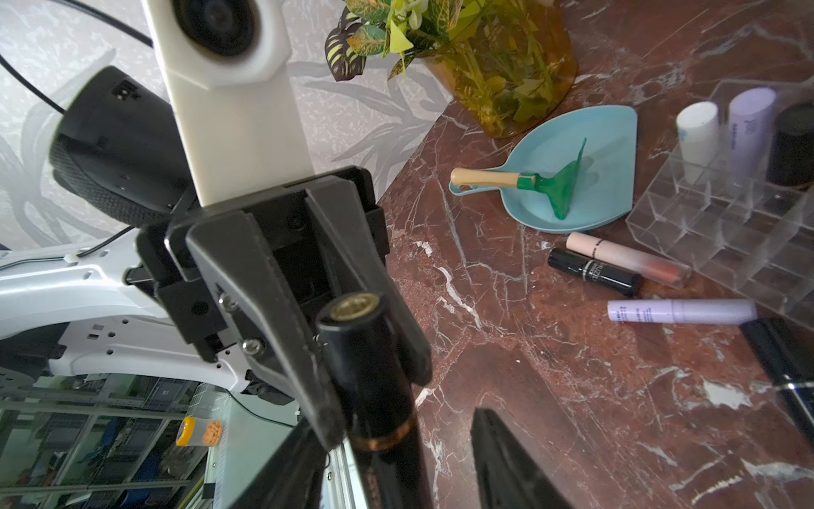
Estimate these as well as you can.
gap fingertips the lilac tube near [719, 311] - 25.0 cm
horizontal and vertical TCP correction for the organizer near [693, 227] - 24.0 cm to the right, 0.4 cm up
tool tip to the organizer near [693, 227] along axis - 15.8 cm
